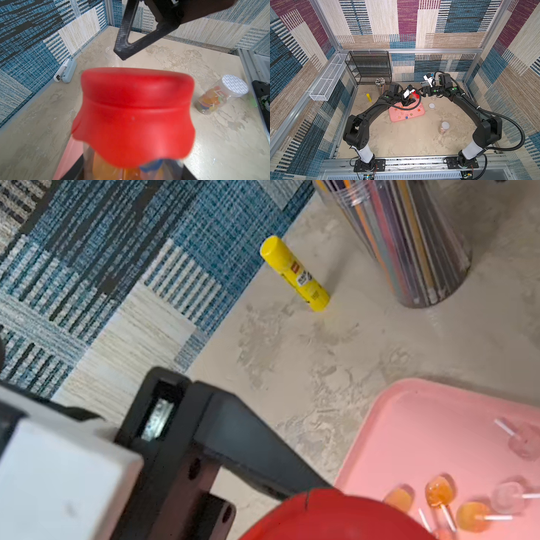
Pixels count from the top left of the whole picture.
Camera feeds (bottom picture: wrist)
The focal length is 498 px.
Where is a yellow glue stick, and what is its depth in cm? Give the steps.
Pixel: (295, 274)
Edges: (264, 241), (327, 305)
Apparent span = √((327 − 264)² + (305 − 241)²) = 90 px
Actual span ≈ 10.1 cm
Depth = focal length × actual span ÷ apparent span = 498 × 10.1 ÷ 90 = 55.9 cm
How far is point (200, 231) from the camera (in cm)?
70.9
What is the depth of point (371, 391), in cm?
48.8
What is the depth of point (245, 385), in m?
0.611
